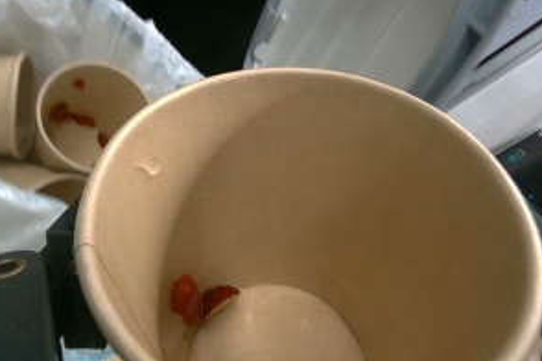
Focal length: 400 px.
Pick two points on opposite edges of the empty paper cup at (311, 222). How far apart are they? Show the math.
True size ~ 7.9 cm
Edge pixels: (78, 222), (533, 222)
Apparent size = 533 - 78 = 455 px
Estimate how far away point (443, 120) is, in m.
0.09
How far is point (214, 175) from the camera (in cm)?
10.8
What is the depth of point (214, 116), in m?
0.10
